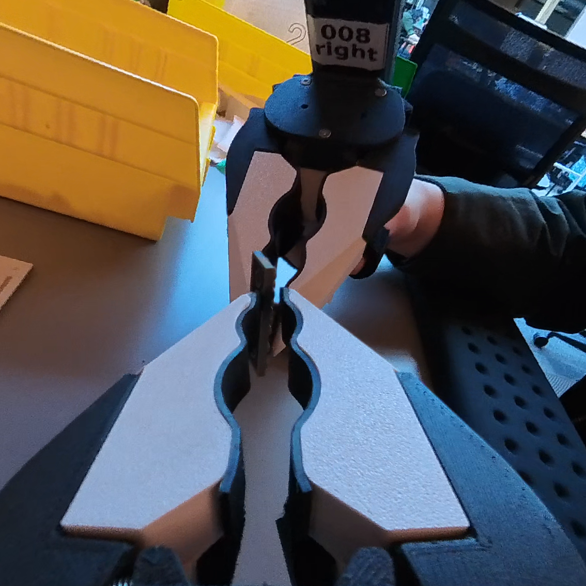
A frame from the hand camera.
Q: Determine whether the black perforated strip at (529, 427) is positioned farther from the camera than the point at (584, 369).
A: nope
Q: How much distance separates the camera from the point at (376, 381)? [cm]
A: 9.3 centimeters
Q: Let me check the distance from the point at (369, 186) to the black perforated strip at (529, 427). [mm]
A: 189 millimeters
